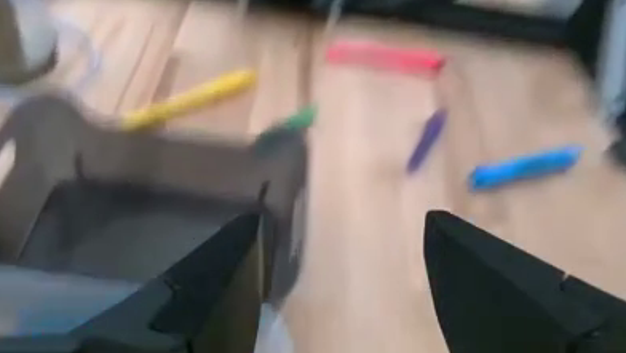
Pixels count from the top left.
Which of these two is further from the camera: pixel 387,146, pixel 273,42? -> pixel 273,42
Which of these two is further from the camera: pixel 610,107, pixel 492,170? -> pixel 610,107
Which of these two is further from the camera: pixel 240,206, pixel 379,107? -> pixel 379,107
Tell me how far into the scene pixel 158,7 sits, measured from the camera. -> 22.5 in
